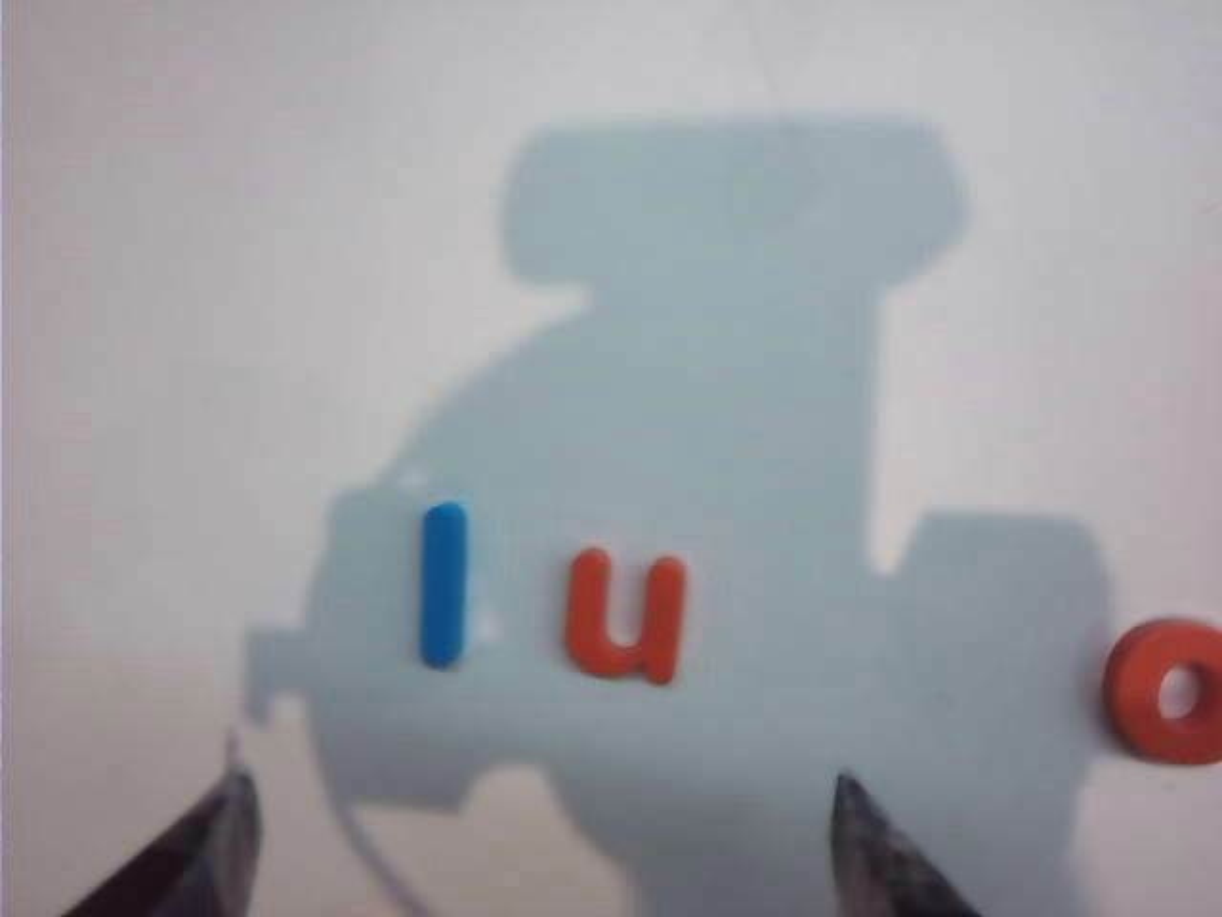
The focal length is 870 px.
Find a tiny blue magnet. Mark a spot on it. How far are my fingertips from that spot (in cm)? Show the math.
Where the fingertips would meet: pixel (540, 794), depth: about 9.6 cm
Tiny blue magnet: pixel (443, 564), depth: about 16.7 cm
Forward = object depth - fingertip depth = 16.7 - 9.6 = 7.1 cm
Right of the fingertips: about -2.5 cm
Down from the fingertips: about -1.6 cm
Total distance = sqrt(forward^2 + right^2 + down^2) = sqrt(7.1^2 + (-2.5)^2 + (-1.6)^2) = 7.7 cm
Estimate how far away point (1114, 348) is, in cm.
15.2
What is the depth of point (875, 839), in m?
0.086
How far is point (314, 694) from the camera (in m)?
0.178
